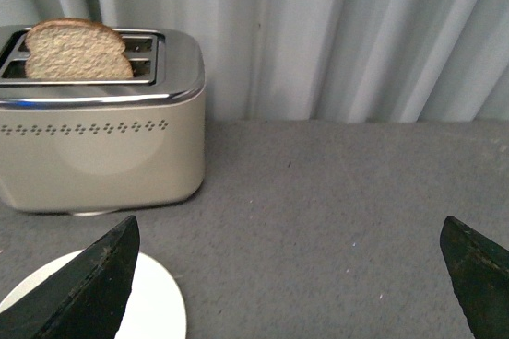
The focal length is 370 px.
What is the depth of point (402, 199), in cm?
53.2
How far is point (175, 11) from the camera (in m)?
0.552
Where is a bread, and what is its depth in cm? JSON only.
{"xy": [70, 49], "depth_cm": 36.6}
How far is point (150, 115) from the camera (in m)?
0.366
